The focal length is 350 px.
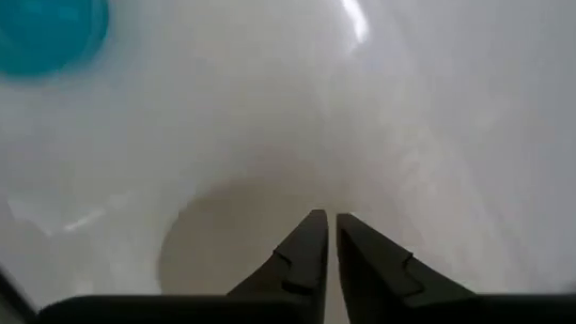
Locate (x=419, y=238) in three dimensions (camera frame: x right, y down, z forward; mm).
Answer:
(118, 69, 306)

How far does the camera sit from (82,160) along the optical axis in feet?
0.966

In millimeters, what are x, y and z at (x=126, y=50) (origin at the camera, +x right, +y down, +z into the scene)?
(-129, -89, 280)

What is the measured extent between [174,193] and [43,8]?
174 mm

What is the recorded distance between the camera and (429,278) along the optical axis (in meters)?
0.065

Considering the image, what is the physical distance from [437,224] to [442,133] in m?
0.081

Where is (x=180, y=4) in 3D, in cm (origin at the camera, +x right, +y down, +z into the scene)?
(-8.4, -12.3, 27.4)

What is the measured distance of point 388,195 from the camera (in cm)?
30.1

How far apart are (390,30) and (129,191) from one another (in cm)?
25.6

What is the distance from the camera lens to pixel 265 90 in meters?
0.286

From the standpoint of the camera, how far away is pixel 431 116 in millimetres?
289

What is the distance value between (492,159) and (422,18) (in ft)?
0.439

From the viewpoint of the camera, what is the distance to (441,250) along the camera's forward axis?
1.007 feet

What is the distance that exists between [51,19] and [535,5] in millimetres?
383

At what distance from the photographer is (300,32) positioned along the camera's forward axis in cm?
27.8

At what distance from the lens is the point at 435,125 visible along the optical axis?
0.290 meters

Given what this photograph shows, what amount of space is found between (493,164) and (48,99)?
377 mm

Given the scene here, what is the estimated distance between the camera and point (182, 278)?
311 mm
